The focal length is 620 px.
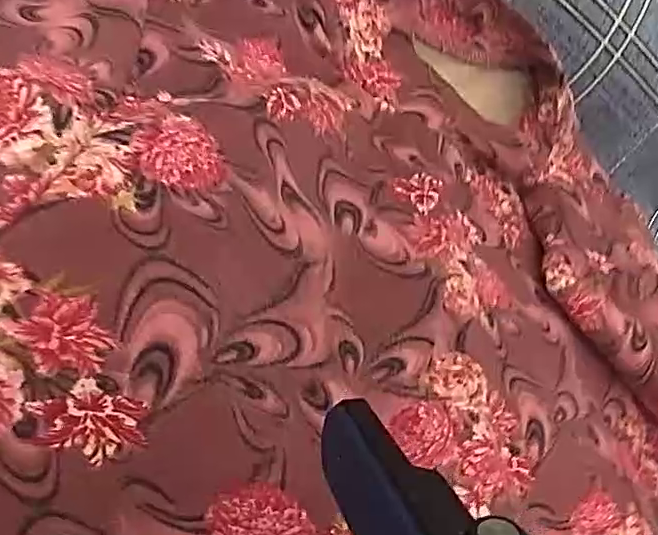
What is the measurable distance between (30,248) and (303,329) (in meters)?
0.07

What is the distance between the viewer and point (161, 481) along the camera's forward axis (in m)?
0.12

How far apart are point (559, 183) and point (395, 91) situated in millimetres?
96

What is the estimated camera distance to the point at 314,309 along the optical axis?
6.60 inches

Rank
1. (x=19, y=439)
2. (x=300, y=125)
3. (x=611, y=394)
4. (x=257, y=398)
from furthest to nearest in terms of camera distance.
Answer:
(x=611, y=394), (x=300, y=125), (x=257, y=398), (x=19, y=439)

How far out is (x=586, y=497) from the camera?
0.753 ft

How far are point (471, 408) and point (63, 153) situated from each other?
14.3 cm

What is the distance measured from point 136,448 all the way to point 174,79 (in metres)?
0.11

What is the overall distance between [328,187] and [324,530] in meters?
0.10

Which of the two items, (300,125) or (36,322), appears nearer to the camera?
(36,322)

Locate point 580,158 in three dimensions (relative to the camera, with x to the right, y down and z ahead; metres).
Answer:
(0.125, -0.049, 0.279)

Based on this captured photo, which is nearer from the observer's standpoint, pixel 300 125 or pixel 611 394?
pixel 300 125

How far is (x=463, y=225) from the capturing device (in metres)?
0.23

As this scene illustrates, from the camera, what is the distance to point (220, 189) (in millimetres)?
161

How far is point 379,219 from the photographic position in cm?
20.1

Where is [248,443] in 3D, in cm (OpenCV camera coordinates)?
(-1.7, 4.1, 13.8)

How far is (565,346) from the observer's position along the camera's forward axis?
0.26 m

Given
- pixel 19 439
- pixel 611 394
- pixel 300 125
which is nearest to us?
pixel 19 439

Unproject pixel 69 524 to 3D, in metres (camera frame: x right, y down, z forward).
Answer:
(-0.046, 0.050, 0.103)

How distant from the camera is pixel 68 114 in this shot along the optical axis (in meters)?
0.14

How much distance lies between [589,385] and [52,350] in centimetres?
23.2

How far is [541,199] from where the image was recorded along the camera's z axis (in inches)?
11.15
